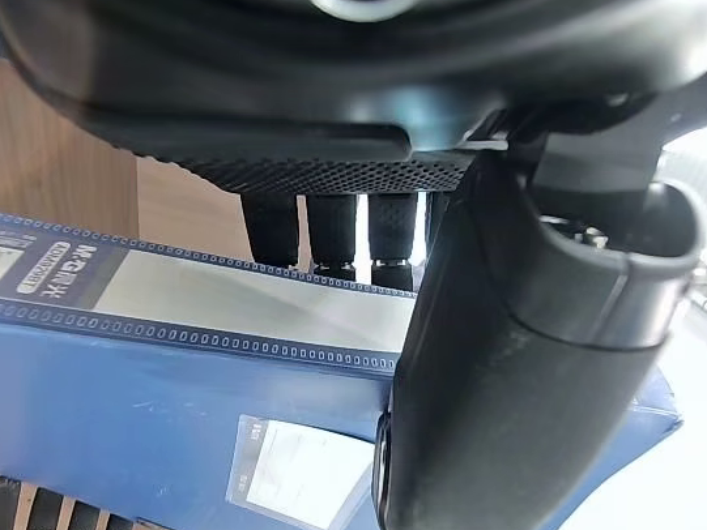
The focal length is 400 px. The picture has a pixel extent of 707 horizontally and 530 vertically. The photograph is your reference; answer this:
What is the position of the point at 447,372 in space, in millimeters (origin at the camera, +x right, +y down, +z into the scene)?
(16, 18, 67)

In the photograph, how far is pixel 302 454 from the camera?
0.464 ft

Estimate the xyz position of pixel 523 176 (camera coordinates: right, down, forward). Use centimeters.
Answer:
(2.4, -1.2, 5.5)

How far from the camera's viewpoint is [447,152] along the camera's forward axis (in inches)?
3.59

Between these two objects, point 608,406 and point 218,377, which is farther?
point 218,377

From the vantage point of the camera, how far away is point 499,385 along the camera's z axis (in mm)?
60

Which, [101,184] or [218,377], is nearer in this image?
[218,377]

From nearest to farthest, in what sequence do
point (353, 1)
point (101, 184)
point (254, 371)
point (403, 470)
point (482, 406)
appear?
1. point (353, 1)
2. point (482, 406)
3. point (403, 470)
4. point (254, 371)
5. point (101, 184)

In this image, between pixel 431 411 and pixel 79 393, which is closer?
pixel 431 411

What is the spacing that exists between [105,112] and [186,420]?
0.112m

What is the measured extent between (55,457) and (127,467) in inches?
1.07

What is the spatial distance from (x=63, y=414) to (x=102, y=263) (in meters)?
0.057

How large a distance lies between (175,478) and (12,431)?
0.061m

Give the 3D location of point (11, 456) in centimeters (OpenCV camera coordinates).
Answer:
(-13.7, 7.7, 16.3)

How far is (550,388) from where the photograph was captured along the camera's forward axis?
0.059 m

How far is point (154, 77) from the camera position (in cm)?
5.2

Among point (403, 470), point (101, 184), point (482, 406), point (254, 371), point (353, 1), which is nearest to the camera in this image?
point (353, 1)

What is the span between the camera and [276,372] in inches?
4.35

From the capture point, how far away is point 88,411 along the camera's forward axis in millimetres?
139

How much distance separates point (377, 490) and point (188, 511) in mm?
122

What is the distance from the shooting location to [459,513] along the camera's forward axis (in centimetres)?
8.1

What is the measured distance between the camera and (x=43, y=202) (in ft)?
1.609

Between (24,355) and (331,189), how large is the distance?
0.106 m
